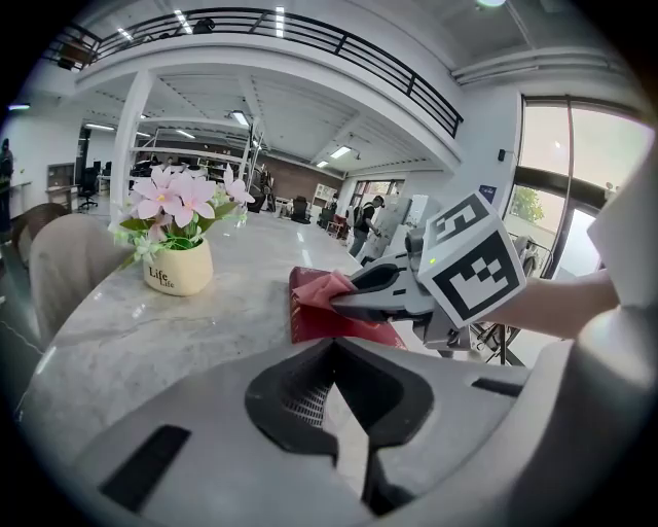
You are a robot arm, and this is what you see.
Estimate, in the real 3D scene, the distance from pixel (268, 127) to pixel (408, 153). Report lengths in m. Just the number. 3.696
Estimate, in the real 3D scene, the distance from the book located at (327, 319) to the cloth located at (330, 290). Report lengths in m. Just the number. 0.053
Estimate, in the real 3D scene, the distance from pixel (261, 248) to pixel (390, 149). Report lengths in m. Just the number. 3.945
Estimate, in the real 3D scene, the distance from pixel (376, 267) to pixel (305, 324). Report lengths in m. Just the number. 0.119
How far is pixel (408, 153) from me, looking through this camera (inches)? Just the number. 112.1
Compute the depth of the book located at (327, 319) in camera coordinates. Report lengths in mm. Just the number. 216
